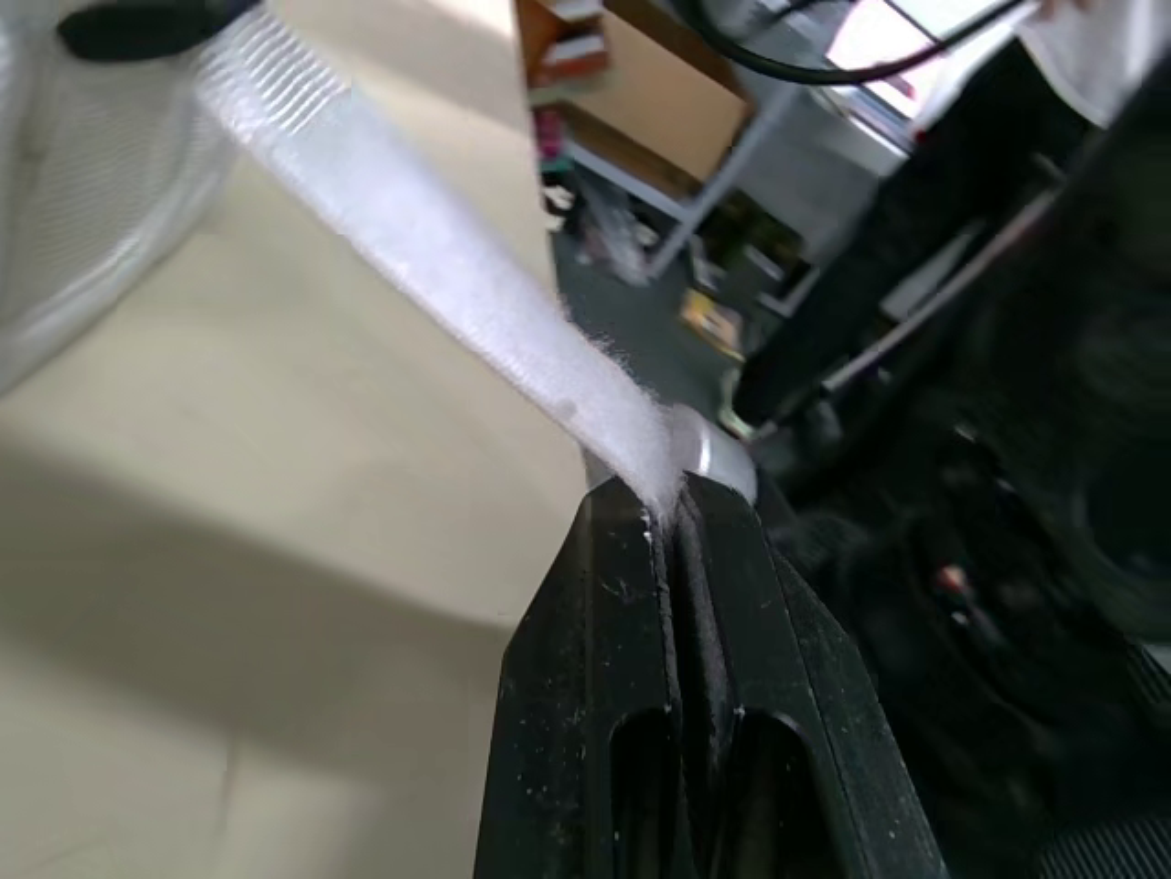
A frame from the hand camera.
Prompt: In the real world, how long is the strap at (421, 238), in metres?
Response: 0.064 metres, roughly.

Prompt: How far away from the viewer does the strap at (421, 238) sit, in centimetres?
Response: Maybe 7.4 centimetres.

